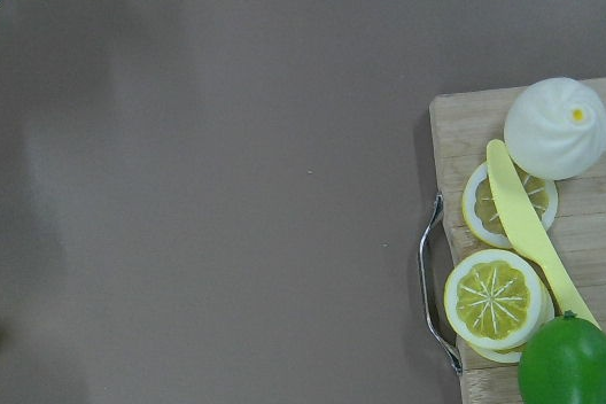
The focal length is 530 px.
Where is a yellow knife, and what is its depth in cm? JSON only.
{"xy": [525, 231], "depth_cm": 32.4}
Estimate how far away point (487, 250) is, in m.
0.317
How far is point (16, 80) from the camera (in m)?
0.362
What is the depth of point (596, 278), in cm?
33.1
